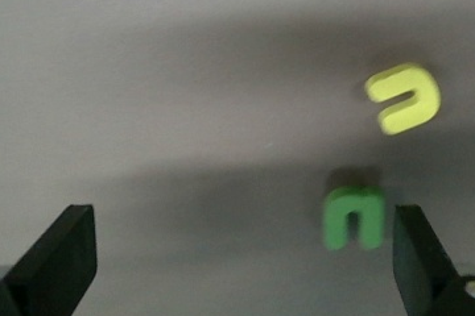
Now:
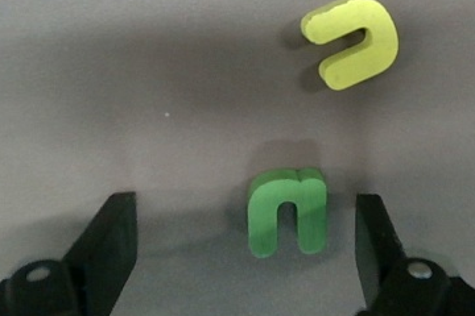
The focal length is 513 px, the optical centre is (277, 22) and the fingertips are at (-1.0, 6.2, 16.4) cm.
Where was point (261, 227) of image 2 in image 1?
[334, 228]
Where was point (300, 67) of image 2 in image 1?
[365, 115]
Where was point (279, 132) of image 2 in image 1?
[349, 160]
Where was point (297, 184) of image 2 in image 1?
[362, 199]
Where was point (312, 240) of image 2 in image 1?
[371, 239]
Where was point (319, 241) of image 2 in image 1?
[377, 240]
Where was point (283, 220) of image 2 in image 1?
[351, 224]
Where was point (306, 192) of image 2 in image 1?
[368, 205]
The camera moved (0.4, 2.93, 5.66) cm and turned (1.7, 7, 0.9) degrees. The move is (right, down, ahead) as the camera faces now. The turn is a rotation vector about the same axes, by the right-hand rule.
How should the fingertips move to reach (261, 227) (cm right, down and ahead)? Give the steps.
Same point in image 1: (334, 228)
Lens distortion: small
Without the rotation = (334, 228) rotated by (-1.7, -7, -0.9) degrees = (275, 244)
Disparity in y = 244 − 227 = 17 px
Pixels from centre = 244 − 22 = 222 px
Depth = (focal length × move down − pixels from centre × move ahead) / disparity = (513 × 2.93 − 222 × 5.66) / 17 = (1503.09 − 1256.52) / 17 = 246.57 / 17 = 14.5 cm
Right of the camera = (x − centre x) × depth / focal length = (261 − 277) × 14.5 / 513 = -0.5 cm
Down from the camera = (y − centre y) × depth / focal length = (227 − 22) × 14.5 / 513 = 5.8 cm
From the fingertips = (right, down, depth) − fingertips = (-0.5, 5.8, 14.5) − (-1.0, 6.2, 16.4) = (0.5, -0.4, -1.9) cm
Between the fingers? yes
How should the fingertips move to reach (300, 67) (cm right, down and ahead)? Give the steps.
Same point in image 1: (365, 115)
Lens distortion: small
Without the rotation = (365, 115) rotated by (-1.7, -7, -0.9) degrees = (303, 129)
Disparity in y = 129 − 67 = 62 px
Pixels from centre = 129 − 22 = 107 px
Depth = (focal length × move down − pixels from centre × move ahead) / disparity = (513 × 2.93 − 107 × 5.66) / 62 = (1503.09 − 605.62) / 62 = 897.47 / 62 = 14.5 cm
Right of the camera = (x − centre x) × depth / focal length = (300 − 277) × 14.5 / 513 = 0.7 cm
Down from the camera = (y − centre y) × depth / focal length = (67 − 22) × 14.5 / 513 = 1.3 cm
From the fingertips = (right, down, depth) − fingertips = (0.7, 1.3, 14.5) − (-1.0, 6.2, 16.4) = (1.7, -4.9, -1.9) cm
Between the fingers? no
